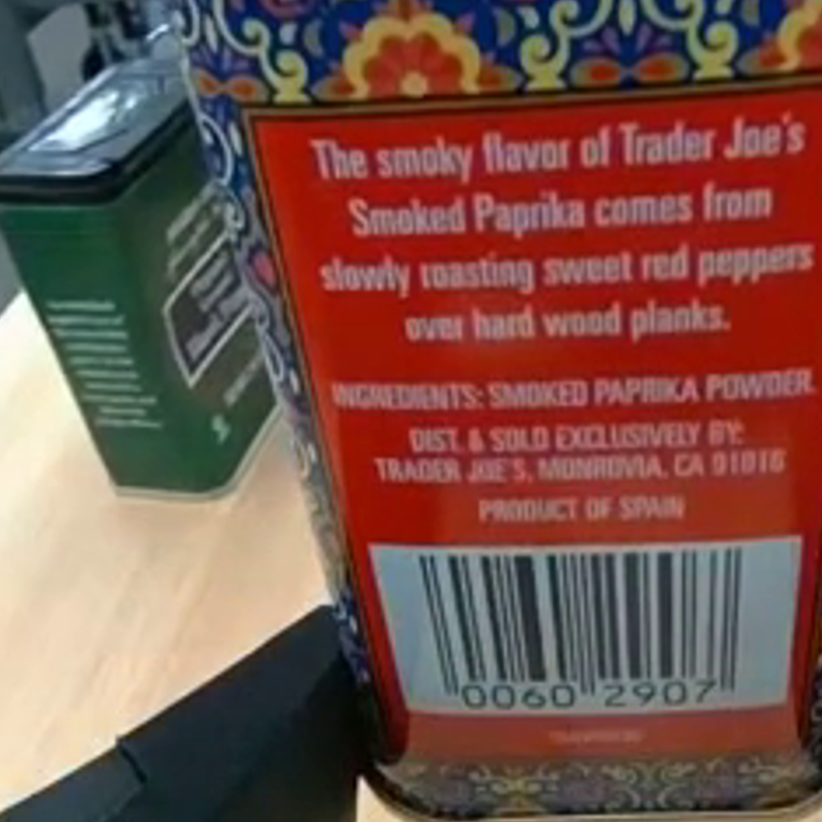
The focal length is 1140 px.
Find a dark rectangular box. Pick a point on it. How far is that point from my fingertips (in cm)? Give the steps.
Where the fingertips would meet: pixel (621, 654), depth ~ 11.0 cm
Dark rectangular box: pixel (134, 271), depth ~ 22.9 cm
Ahead = object depth - fingertip depth = 22.9 - 11.0 = 11.9 cm
Right of the fingertips ~ -8.7 cm
Down from the fingertips ~ -5.6 cm
Straight-line distance = sqrt(ahead**2 + right**2 + down**2) = sqrt(11.9**2 + (-8.7)**2 + (-5.6)**2) = 15.8 cm
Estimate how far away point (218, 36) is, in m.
0.06
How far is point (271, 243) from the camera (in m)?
0.07
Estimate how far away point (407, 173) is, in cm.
6.5
